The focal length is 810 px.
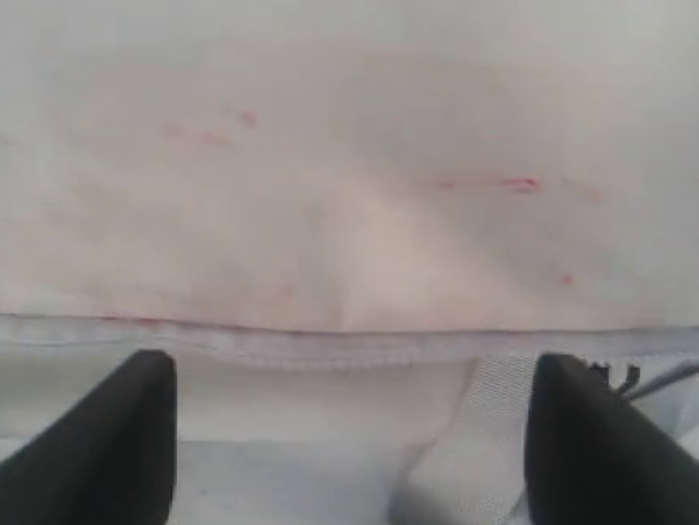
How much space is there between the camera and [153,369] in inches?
4.16

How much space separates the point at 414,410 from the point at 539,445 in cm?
18.4

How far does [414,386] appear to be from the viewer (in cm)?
29.6

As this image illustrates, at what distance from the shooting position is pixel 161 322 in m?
0.27

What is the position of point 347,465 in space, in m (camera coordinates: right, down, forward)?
(-0.001, 0.073, 0.302)

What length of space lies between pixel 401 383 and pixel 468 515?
0.06 m

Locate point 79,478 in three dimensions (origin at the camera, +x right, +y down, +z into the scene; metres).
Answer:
(-0.027, 0.021, 0.082)

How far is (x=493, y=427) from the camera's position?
303mm

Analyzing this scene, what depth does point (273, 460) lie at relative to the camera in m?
0.29

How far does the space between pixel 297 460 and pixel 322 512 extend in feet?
0.08

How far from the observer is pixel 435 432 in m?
0.30

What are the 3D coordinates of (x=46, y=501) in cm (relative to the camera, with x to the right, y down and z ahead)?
(-2.8, 2.2, 7.8)

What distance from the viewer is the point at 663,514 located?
0.263ft

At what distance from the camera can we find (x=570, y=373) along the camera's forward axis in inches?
4.37

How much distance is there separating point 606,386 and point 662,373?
10.26 inches

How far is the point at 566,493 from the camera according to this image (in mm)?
106
